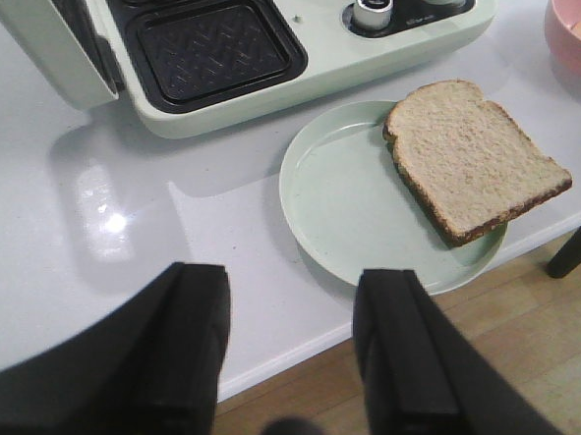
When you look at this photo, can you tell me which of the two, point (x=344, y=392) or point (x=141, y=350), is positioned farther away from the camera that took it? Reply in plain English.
In this photo, of point (x=344, y=392) and point (x=141, y=350), the more distant one is point (x=344, y=392).
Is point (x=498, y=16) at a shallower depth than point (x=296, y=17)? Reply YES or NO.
NO
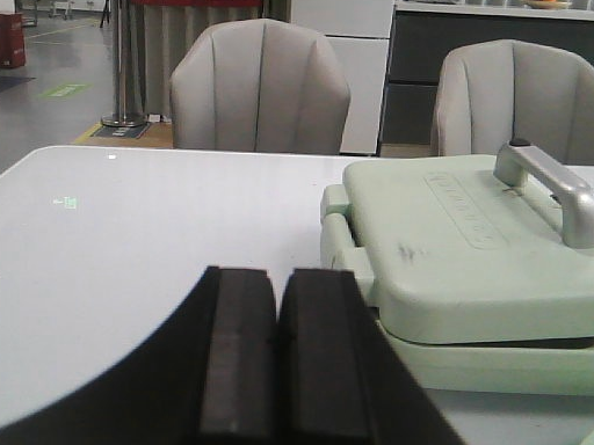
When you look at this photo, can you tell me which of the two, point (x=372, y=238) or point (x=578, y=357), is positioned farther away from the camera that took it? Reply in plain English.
In this photo, of point (x=372, y=238) and point (x=578, y=357), the more distant one is point (x=372, y=238).
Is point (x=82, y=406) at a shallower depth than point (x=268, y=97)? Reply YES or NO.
YES
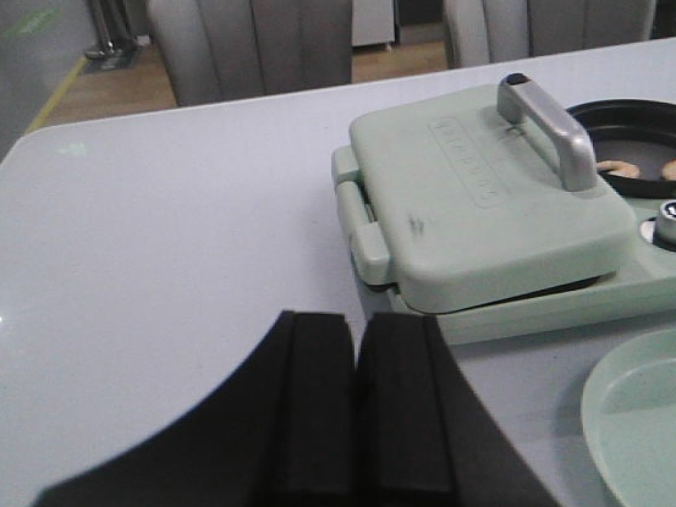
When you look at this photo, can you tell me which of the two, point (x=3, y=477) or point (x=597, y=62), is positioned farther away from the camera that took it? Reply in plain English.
In this photo, of point (x=3, y=477) and point (x=597, y=62), the more distant one is point (x=597, y=62).
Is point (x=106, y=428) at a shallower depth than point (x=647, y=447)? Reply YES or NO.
NO
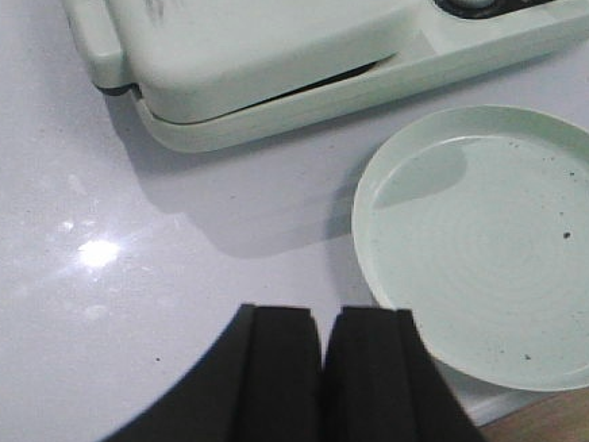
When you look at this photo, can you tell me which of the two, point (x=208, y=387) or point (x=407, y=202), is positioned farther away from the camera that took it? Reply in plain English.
In this photo, of point (x=208, y=387) and point (x=407, y=202), the more distant one is point (x=407, y=202).
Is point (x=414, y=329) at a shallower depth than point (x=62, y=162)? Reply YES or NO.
YES
